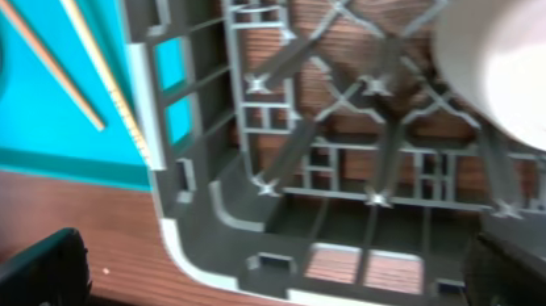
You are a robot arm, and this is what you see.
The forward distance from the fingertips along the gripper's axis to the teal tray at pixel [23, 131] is 266 mm.
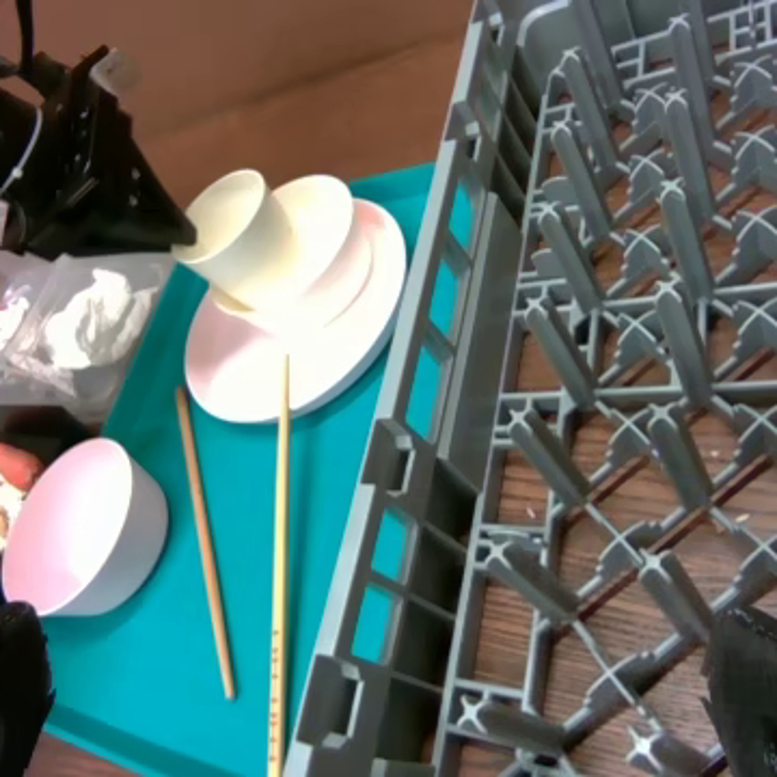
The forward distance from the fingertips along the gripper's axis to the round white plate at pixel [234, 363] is 369 mm.
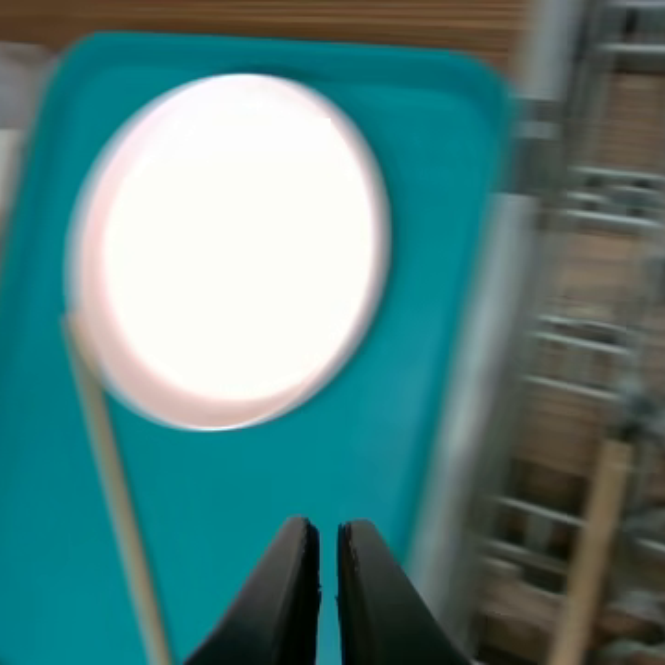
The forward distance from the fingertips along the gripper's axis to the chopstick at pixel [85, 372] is 245 mm.
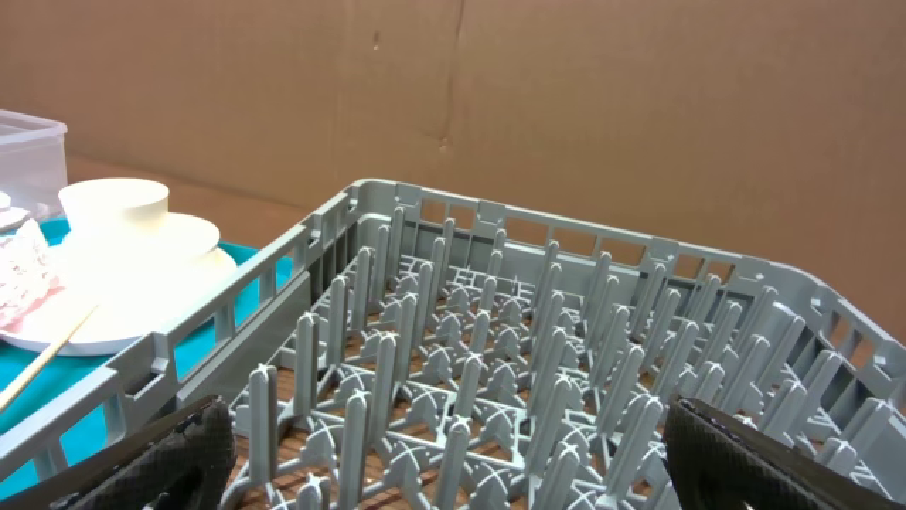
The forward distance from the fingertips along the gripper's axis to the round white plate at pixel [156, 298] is 247 mm.
